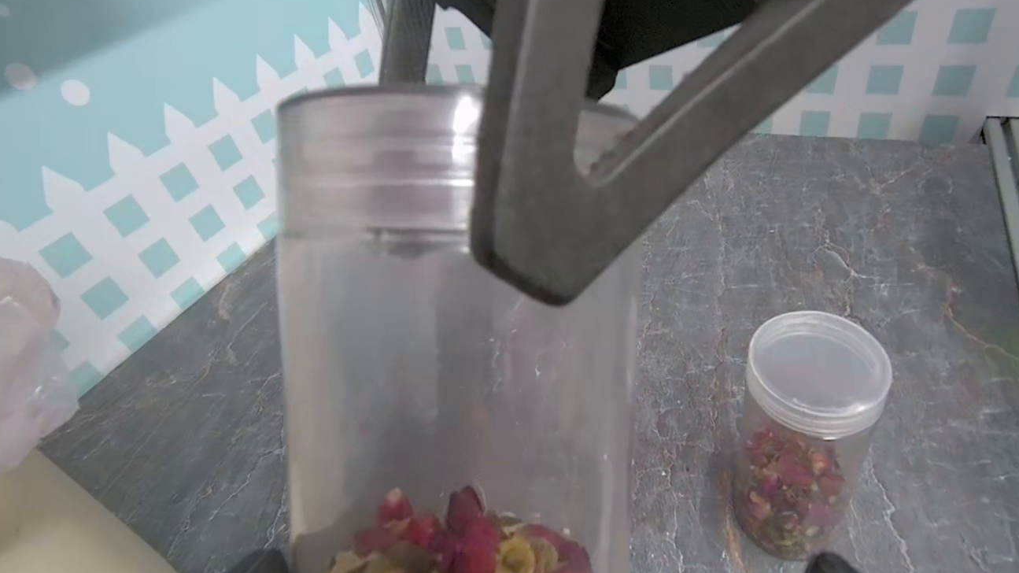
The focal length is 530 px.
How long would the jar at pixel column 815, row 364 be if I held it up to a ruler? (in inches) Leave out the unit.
5.0
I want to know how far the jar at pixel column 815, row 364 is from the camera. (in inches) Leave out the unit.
8.9
